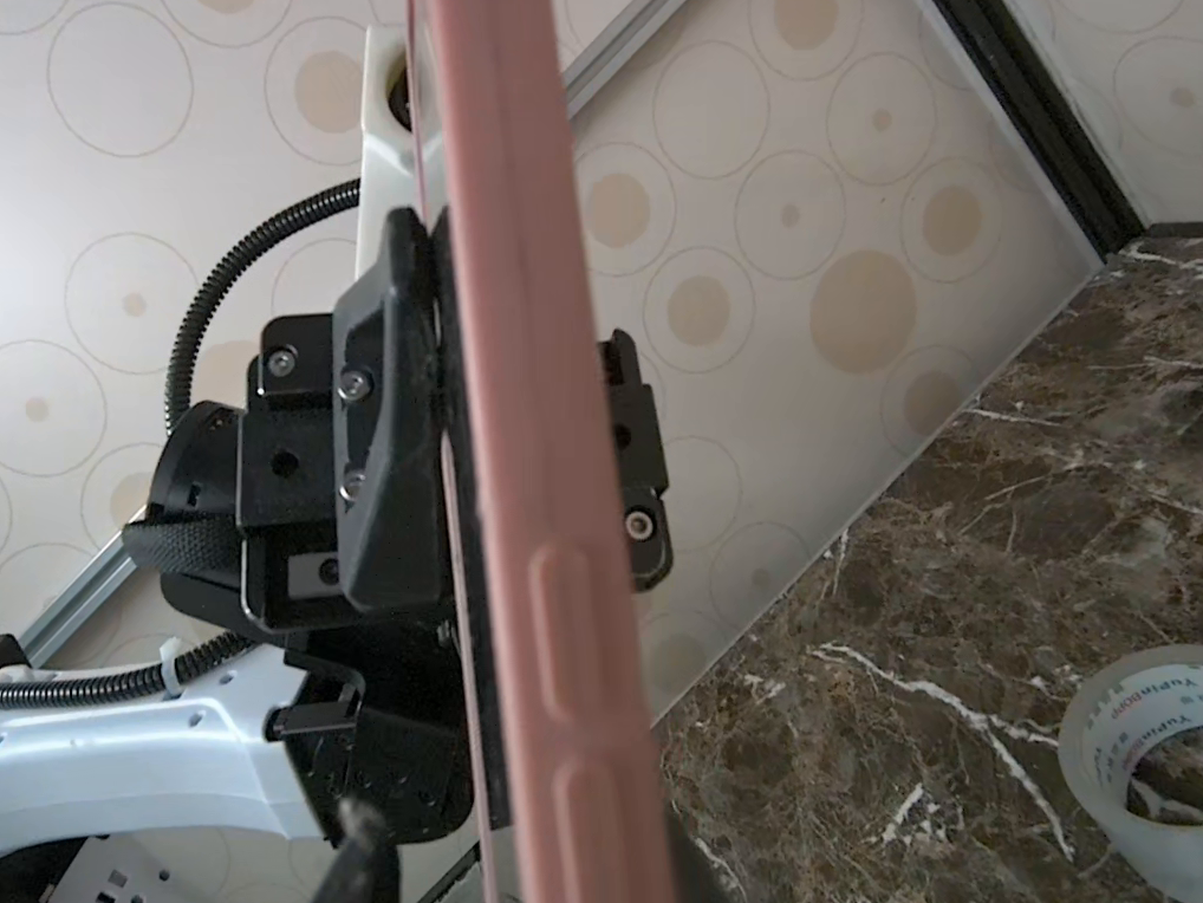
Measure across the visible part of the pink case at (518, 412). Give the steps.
Physical size ≈ 1.1 cm
Opposite edges: (470, 419), (605, 401)
Apparent size = √((605 - 470)² + (419 - 401)²) = 136 px
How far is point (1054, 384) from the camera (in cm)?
62.8
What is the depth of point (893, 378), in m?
0.743
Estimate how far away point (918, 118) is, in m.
0.703
